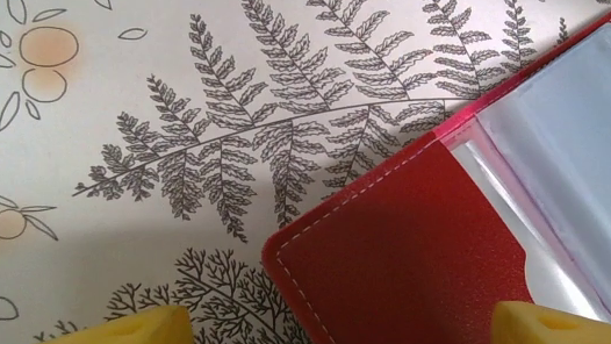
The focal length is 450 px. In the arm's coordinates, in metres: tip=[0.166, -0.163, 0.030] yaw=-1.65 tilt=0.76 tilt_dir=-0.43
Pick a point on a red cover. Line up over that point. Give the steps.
Red cover: pixel (424, 286)
Where the gripper would land: (332, 320)
Offset right in the image ≈ 0.024 m
Offset up in the image ≈ 0.007 m
Image right, in the arm's axes = (cos(yaw), sin(yaw)) = (cos(-1.65), sin(-1.65)) = (-0.079, -0.997)
Image up, in the arm's axes = (-sin(yaw), cos(yaw)) = (0.997, -0.079)
Move = offset right × image right + offset up × image up = 0.024 × (-0.079, -0.997) + 0.007 × (0.997, -0.079) = (0.005, -0.024) m
New position = tip + move = (0.166, -0.163) + (0.005, -0.024) = (0.171, -0.187) m
Distance to move = √(0.005² + (-0.024)²) = 0.025 m
Lined up before the move (within 0.02 m)? 0.025 ≥ 0.02, so no
